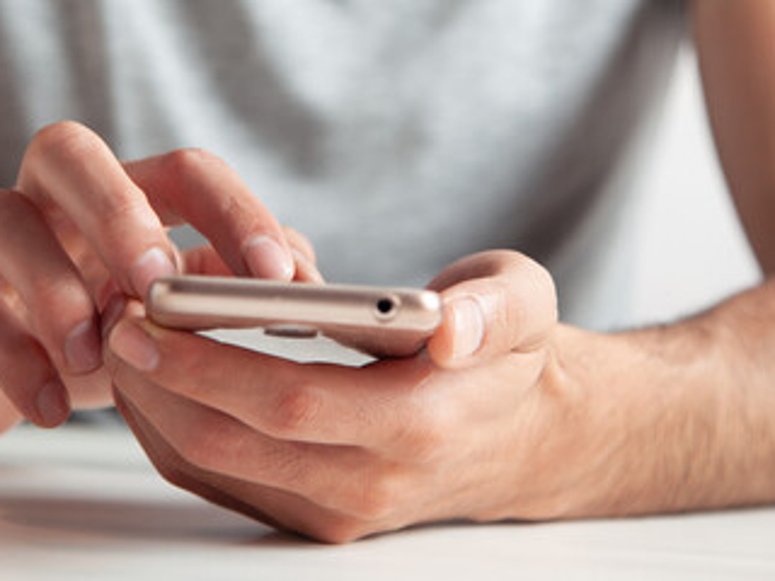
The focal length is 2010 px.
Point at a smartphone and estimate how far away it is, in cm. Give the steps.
Location: (301, 311)
Edge pixels: (148, 298), (439, 323)
Span in pixels = sqrt((439 - 148)^2 + (323 - 298)^2) = 292 px
Real span: about 7.1 cm
Depth = focal length * real span / span in pixels = 2010 * 7.1 / 292 = 48.9 cm
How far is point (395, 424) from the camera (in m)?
0.555
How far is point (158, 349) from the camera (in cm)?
54.2
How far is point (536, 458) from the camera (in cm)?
63.3
